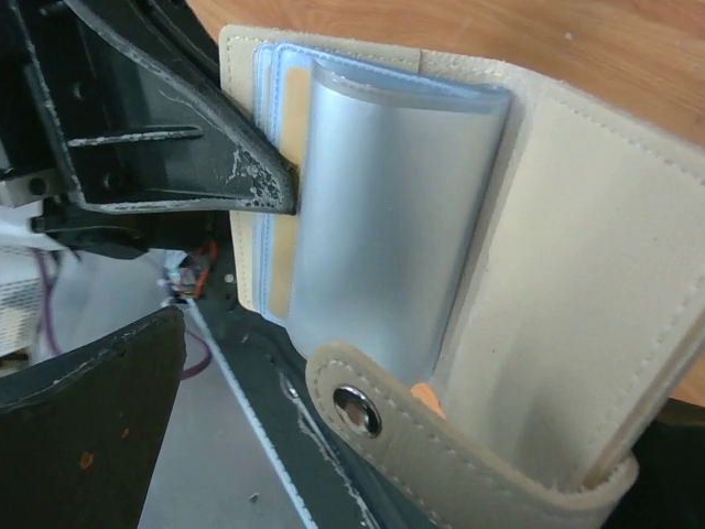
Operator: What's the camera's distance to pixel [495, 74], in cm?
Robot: about 10.5 centimeters
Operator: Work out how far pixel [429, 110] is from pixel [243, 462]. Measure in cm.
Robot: about 40.0 centimeters
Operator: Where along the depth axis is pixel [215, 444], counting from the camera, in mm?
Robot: about 451 millimeters
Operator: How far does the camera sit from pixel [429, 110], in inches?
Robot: about 4.0 inches
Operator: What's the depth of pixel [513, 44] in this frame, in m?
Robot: about 0.278 meters
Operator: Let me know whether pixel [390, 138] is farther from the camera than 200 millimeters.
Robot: no
